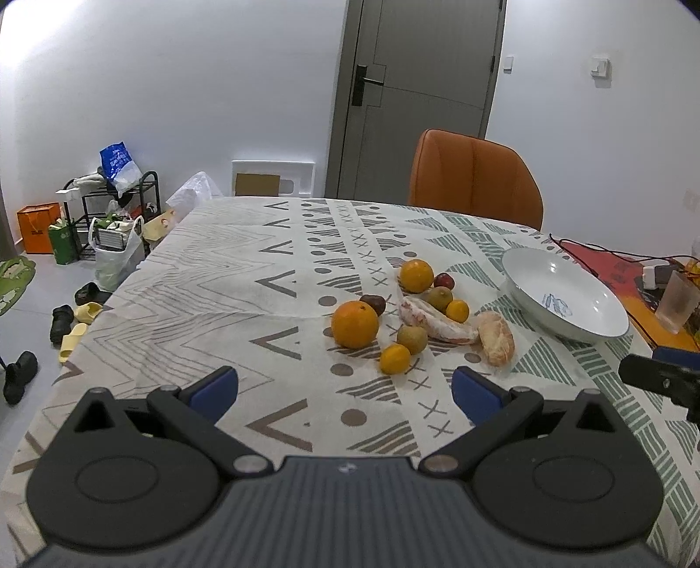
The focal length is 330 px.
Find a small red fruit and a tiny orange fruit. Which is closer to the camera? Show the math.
Small red fruit: at (443, 278), depth ≈ 37.2 cm
Tiny orange fruit: at (353, 322), depth ≈ 27.3 cm
Compare the depths: 27.3 < 37.2
Closer: tiny orange fruit
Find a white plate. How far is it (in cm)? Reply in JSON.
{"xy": [562, 296], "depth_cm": 40.5}
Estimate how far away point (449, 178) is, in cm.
84.1
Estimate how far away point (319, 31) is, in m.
1.289
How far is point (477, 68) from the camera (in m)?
1.443
